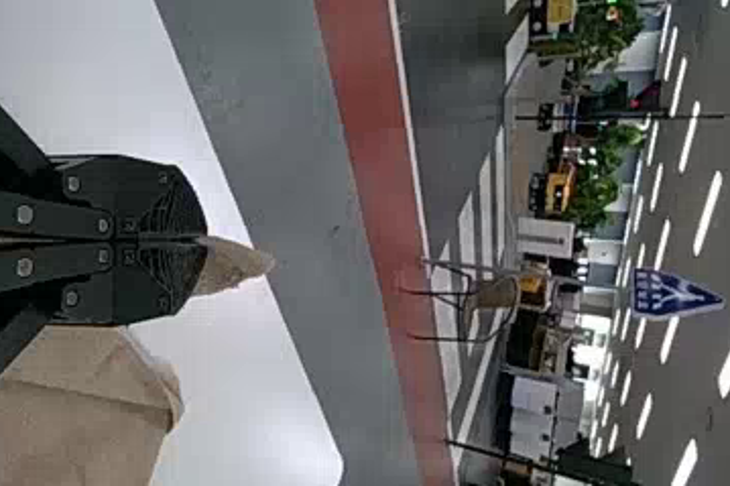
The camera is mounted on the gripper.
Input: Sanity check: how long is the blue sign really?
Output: 1.8 feet.
